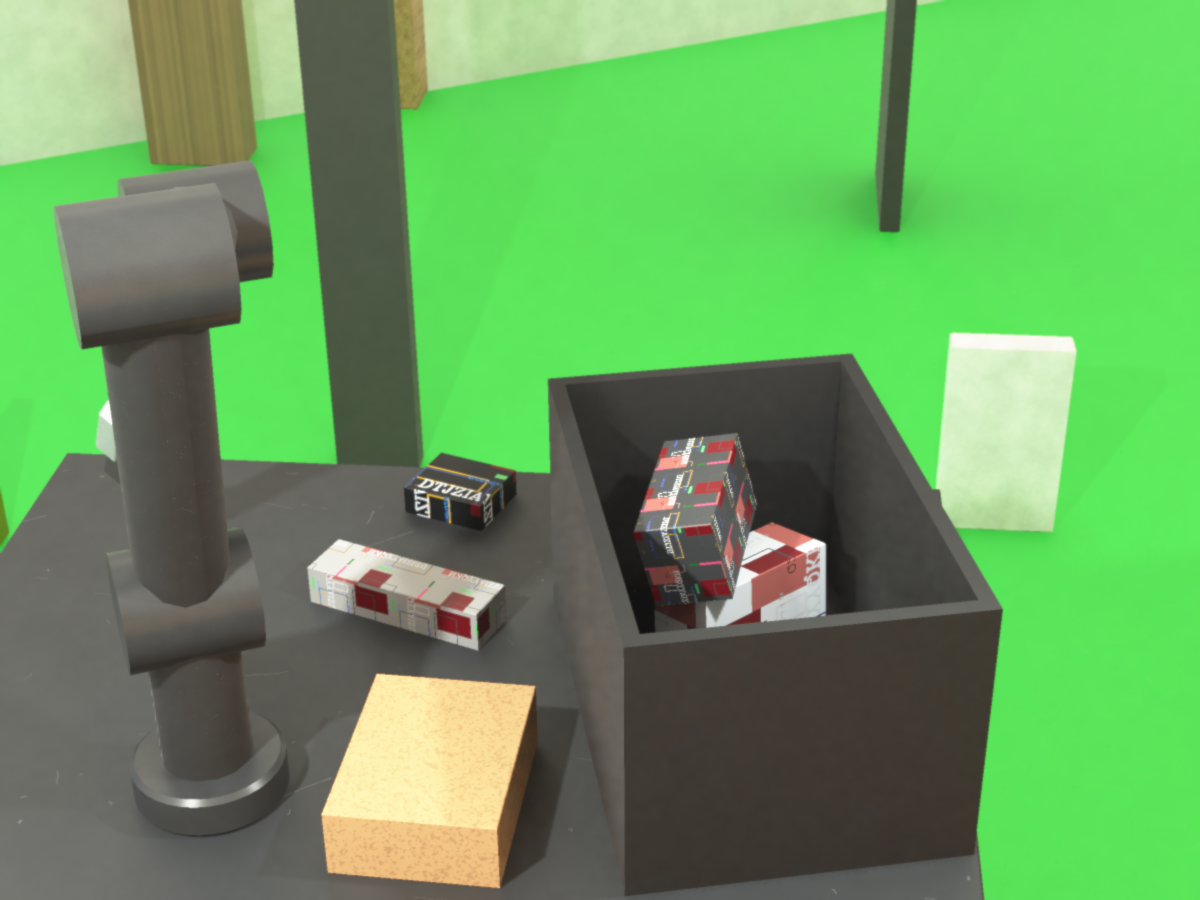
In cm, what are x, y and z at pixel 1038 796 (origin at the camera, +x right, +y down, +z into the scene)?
(58.6, 46.3, 254.9)

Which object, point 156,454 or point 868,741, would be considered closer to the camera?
point 156,454

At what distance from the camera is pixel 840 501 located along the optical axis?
1.65 m

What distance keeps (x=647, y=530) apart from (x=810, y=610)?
7.69 inches

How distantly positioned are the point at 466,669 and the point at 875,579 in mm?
349

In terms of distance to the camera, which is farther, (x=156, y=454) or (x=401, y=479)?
(x=401, y=479)

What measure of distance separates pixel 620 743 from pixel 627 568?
370 mm

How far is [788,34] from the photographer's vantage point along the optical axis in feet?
17.45

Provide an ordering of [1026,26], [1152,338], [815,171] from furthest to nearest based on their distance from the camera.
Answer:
[1026,26]
[815,171]
[1152,338]

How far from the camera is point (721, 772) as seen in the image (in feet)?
4.34

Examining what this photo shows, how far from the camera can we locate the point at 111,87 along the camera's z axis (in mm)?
4568

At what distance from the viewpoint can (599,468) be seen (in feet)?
5.30

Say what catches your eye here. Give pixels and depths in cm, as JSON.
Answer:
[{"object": "box", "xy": [696, 520], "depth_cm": 144.6}]

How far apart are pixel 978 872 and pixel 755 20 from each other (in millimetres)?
4206

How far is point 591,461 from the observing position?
63.44 inches

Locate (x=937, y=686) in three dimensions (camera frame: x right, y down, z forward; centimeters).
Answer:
(23.3, 16.3, 131.4)

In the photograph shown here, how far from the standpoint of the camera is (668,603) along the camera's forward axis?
1.49 metres

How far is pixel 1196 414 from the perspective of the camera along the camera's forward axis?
11.284 feet
